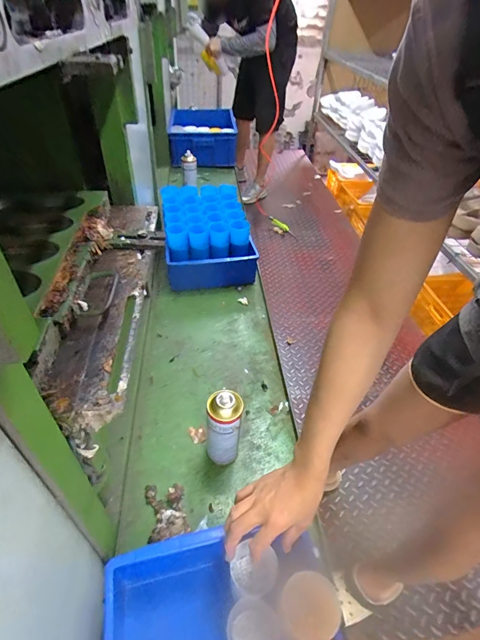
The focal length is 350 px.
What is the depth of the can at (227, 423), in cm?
63.7
